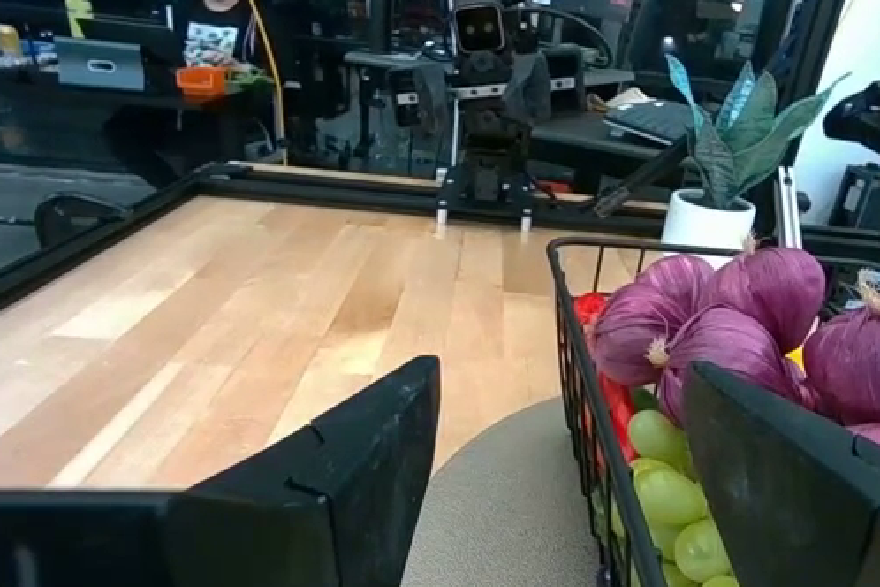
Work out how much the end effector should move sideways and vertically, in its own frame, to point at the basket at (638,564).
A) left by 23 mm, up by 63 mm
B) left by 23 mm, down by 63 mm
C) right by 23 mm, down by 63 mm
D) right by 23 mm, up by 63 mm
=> C) right by 23 mm, down by 63 mm
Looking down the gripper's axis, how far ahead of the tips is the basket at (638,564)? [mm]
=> 17 mm.
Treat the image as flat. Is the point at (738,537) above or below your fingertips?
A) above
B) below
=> B) below
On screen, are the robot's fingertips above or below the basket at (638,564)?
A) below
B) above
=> B) above
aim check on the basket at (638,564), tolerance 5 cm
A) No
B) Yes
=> A) No
